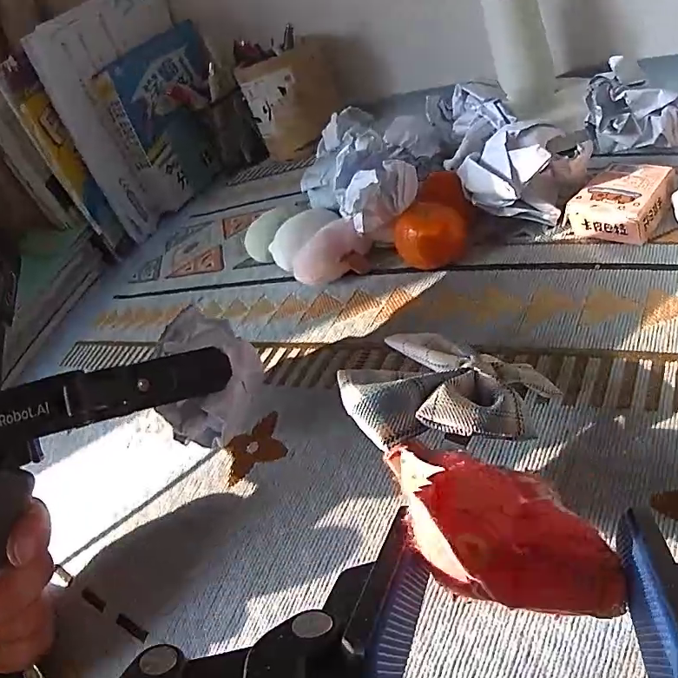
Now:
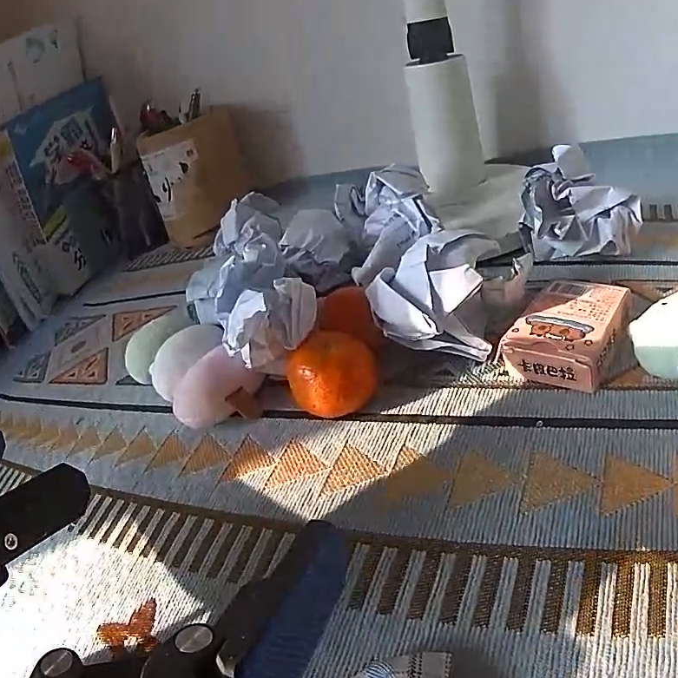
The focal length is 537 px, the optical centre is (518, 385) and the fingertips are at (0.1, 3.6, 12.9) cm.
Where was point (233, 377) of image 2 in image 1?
[347, 242]
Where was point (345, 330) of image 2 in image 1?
[441, 201]
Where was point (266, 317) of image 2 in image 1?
[378, 188]
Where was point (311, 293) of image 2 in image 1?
[413, 173]
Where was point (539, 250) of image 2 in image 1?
[603, 144]
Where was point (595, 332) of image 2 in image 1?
[643, 197]
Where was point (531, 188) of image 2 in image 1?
[593, 92]
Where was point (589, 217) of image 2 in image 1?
[644, 115]
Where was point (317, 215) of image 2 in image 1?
[412, 120]
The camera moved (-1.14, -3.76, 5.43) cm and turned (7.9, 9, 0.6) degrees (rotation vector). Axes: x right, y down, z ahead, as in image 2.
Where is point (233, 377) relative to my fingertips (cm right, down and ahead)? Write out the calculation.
Same point in image 1: (347, 242)
Lens distortion: too large to triangulate
Depth by eye ≈ 22.4 cm
Right of the camera ≈ -13.2 cm
Down from the camera ≈ -0.4 cm
From the fingertips = (right, down, depth) - fingertips = (-13.2, -0.4, 22.4) - (0.1, 3.6, 12.9) = (-13.3, -4.0, 9.5) cm
If I closed now, would that point be between the fingertips? no
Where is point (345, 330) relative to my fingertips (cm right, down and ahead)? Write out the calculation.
Same point in image 1: (441, 201)
Lens distortion: too large to triangulate
Depth by eye ≈ 23.4 cm
Right of the camera ≈ -7.8 cm
Down from the camera ≈ -2.5 cm
From the fingertips = (right, down, depth) - fingertips = (-7.8, -2.5, 23.4) - (0.1, 3.6, 12.9) = (-7.9, -6.1, 10.5) cm
If I closed now, would that point be between the fingertips? no
